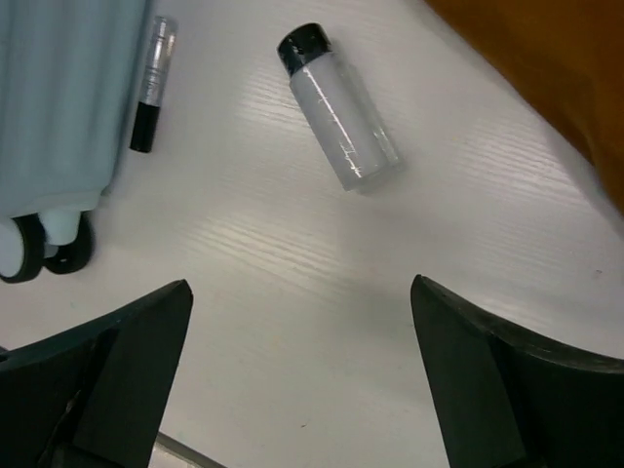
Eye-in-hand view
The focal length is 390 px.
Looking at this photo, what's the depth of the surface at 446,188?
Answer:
roughly 8.9 inches
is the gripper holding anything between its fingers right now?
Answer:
No, there's nothing between the gripper's fingers.
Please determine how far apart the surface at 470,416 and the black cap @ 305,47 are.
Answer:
roughly 7.5 inches
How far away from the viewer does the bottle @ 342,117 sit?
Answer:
roughly 8.4 inches
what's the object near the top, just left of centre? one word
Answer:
Bottle
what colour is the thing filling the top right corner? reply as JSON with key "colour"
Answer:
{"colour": "brown"}
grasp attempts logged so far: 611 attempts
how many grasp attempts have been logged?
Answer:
611 grasp attempts have been logged so far.
